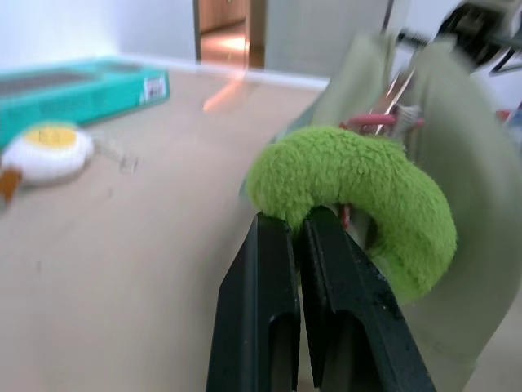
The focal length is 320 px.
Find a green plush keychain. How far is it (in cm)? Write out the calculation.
Location: (321, 165)
Endpoints: (276, 142), (452, 257)
Size in the image = sqrt((452 - 276)**2 + (257 - 142)**2) = 210 px
Physical size ~ 5.7 cm
Distance from the camera = focal length * physical size / size in the image = 320 * 5.7 / 210 = 8.7 cm
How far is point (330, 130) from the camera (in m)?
0.09
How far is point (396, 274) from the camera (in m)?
0.09
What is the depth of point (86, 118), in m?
0.42
